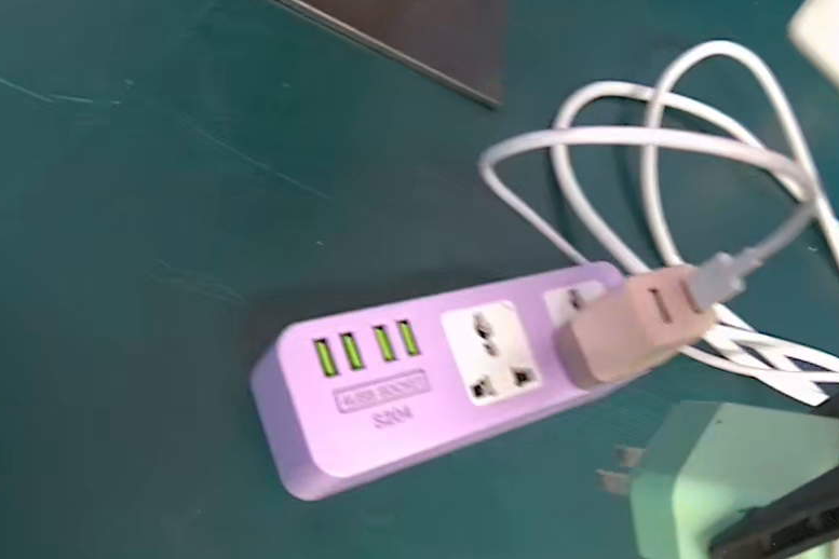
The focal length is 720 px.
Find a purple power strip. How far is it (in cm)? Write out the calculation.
Location: (389, 385)
Edge pixels: (265, 426), (565, 320)
Apparent size = √((565 − 265)² + (426 − 320)²) = 318 px
Actual size ≈ 11.4 cm
Distance = focal length × actual size / apparent size = 720 × 11.4 / 318 = 25.8 cm
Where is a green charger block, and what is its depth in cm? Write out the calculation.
Location: (727, 458)
Edge pixels: (636, 541), (787, 411)
Apparent size = √((787 − 636)² + (541 − 411)²) = 199 px
Actual size ≈ 5.0 cm
Distance = focal length × actual size / apparent size = 720 × 5.0 / 199 = 18.1 cm
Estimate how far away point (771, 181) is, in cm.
45.0
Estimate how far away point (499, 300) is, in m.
0.266
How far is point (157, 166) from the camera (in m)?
0.250
